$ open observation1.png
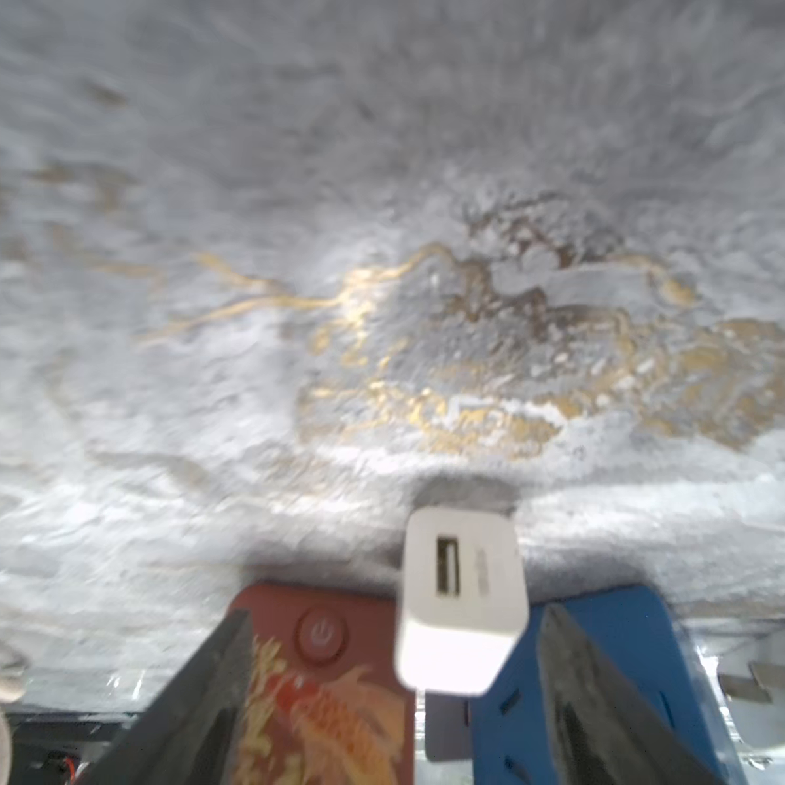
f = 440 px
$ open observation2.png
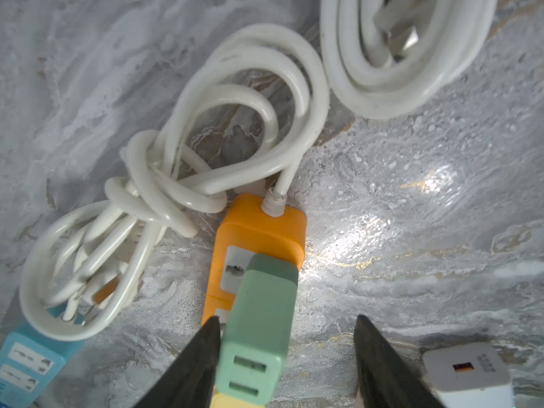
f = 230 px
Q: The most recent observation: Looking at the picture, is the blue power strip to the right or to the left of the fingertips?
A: Left.
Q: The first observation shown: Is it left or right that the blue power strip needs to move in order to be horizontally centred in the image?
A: Left.
